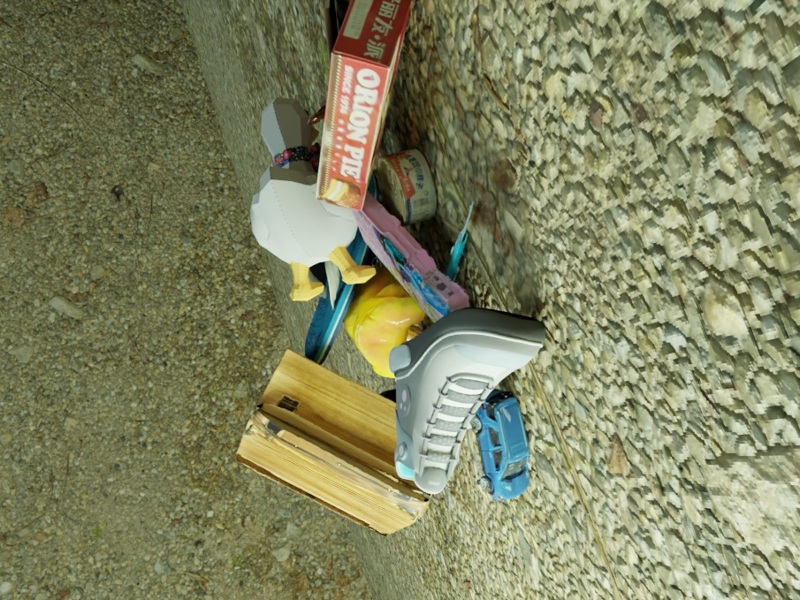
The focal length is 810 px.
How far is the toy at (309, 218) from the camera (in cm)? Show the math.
Edge pixels: (268, 104), (353, 284)
Actual size across the line of sight ~ 25.7 cm
Size in pixels = sqrt((353 - 268)**2 + (284 - 104)**2) = 199 px
Distance = focal length * actual size / size in pixels = 810 * 25.7 / 199 = 104.6 cm
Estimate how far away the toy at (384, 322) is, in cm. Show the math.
Edge pixels: (381, 268), (392, 378)
Actual size across the line of sight ~ 15.5 cm
Size in pixels = sqrt((392 - 381)**2 + (378 - 268)**2) = 111 px
Distance = focal length * actual size / size in pixels = 810 * 15.5 / 111 = 113.1 cm
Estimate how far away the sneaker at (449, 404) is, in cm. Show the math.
Edge pixels: (514, 314), (400, 478)
Actual size across the line of sight ~ 19.5 cm
Size in pixels = sqrt((514 - 400)**2 + (478 - 314)**2) = 200 px
Distance = focal length * actual size / size in pixels = 810 * 19.5 / 200 = 79.0 cm
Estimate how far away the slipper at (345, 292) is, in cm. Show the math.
Edge pixels: (375, 180), (313, 361)
Actual size across the line of sight ~ 27.3 cm
Size in pixels = sqrt((375 - 313)**2 + (361 - 180)**2) = 191 px
Distance = focal length * actual size / size in pixels = 810 * 27.3 / 191 = 115.8 cm
